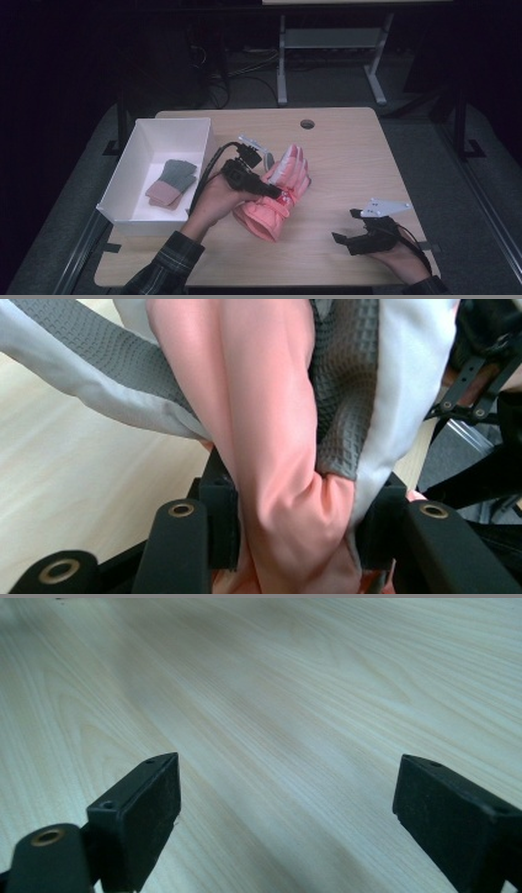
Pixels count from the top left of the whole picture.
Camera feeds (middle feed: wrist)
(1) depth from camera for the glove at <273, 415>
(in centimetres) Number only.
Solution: 6.8
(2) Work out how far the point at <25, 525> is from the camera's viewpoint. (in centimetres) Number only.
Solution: 18.8
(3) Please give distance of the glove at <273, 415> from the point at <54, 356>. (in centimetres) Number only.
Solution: 6.3
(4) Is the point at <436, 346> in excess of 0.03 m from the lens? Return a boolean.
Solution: True
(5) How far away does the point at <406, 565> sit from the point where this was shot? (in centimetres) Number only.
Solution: 7.1
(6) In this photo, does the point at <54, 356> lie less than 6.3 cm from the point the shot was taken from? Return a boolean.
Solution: False
